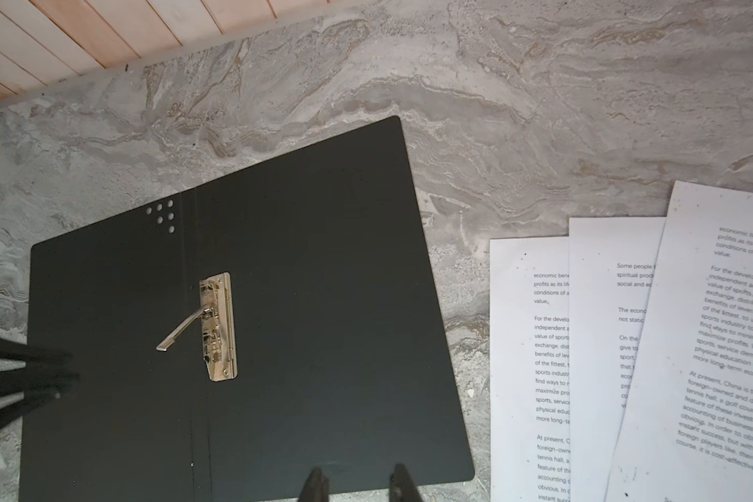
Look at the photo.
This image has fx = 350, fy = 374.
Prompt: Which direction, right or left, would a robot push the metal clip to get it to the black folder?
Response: right

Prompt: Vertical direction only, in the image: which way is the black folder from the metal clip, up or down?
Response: down

